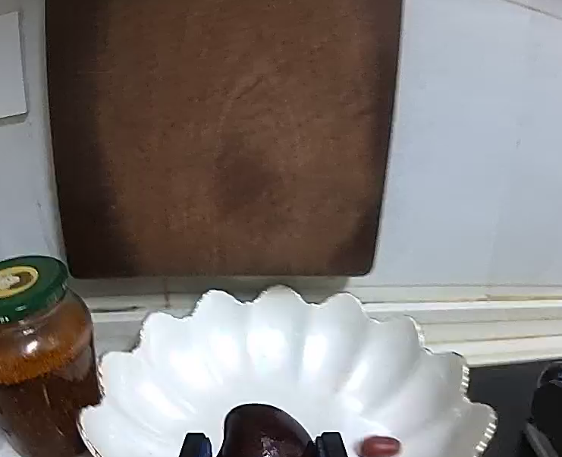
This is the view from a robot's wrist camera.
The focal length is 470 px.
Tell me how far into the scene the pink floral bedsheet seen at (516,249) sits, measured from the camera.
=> No pink floral bedsheet visible
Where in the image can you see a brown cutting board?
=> (225,54)
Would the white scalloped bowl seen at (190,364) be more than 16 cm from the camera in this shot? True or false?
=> True
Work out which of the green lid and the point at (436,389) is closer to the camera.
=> The green lid
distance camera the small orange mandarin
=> Not in frame
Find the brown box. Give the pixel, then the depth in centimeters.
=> Not in frame
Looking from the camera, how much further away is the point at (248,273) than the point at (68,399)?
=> Approximately 11.0 cm
